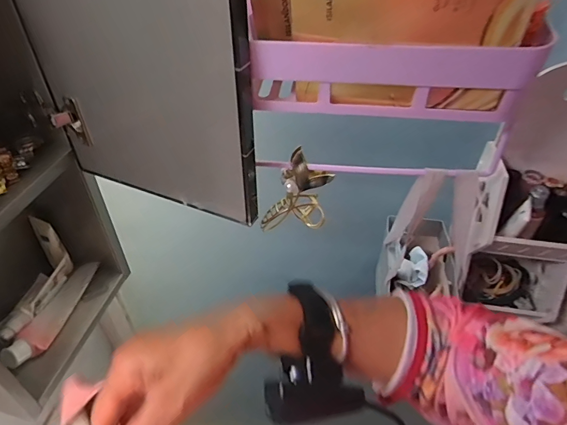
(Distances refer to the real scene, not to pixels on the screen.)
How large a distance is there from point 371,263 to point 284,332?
35.7 cm

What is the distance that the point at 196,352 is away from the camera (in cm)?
27.0

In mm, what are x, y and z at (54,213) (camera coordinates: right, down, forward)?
(-343, 2, 597)

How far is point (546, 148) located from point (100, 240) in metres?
0.595

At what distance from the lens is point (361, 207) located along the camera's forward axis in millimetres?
567

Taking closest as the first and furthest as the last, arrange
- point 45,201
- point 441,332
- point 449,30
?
point 449,30, point 441,332, point 45,201

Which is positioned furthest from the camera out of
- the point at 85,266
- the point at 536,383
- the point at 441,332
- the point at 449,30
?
the point at 85,266

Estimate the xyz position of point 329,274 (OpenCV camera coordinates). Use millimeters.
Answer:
(74, 99, 666)

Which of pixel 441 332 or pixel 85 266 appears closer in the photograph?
pixel 441 332

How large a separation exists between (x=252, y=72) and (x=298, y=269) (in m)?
0.398

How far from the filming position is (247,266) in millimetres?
698

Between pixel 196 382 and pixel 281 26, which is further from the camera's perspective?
pixel 281 26

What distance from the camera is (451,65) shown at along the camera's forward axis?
320 millimetres

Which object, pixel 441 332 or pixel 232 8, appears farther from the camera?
pixel 441 332

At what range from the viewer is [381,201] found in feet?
1.793

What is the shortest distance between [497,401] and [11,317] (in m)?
0.594

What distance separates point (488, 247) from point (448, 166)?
0.344ft

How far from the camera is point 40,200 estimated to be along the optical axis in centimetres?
58.0

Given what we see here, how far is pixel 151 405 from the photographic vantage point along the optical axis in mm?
257

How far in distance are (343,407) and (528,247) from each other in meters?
0.280

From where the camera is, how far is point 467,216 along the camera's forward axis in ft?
1.520

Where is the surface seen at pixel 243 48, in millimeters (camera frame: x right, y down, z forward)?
(-32, -130, 323)

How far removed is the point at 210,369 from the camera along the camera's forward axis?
0.269m
